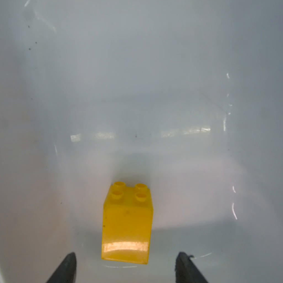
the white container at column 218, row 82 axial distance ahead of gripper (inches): 2.8
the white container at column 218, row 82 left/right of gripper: right
